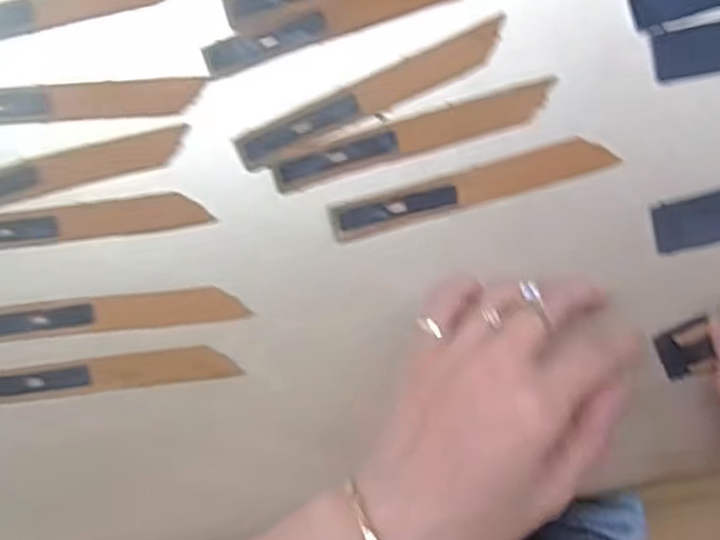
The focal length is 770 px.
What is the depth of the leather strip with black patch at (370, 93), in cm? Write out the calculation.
Edges: (239, 156), (498, 35)
Actual size ≈ 12.5 cm
Size in the image = sqrt((498 - 239)^2 + (156 - 35)^2) = 286 px
Depth = focal length * actual size / size in the image = 770 * 12.5 / 286 = 33.7 cm
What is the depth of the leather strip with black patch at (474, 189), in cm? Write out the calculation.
Edges: (331, 228), (610, 151)
Actual size ≈ 12.7 cm
Size in the image = sqrt((610 - 331)^2 + (228 - 151)^2) = 289 px
Depth = focal length * actual size / size in the image = 770 * 12.7 / 289 = 33.8 cm
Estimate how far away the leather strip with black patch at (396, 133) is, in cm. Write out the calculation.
Edges: (272, 176), (547, 95)
Actual size ≈ 12.5 cm
Size in the image = sqrt((547 - 272)^2 + (176 - 95)^2) = 287 px
Depth = focal length * actual size / size in the image = 770 * 12.5 / 287 = 33.5 cm
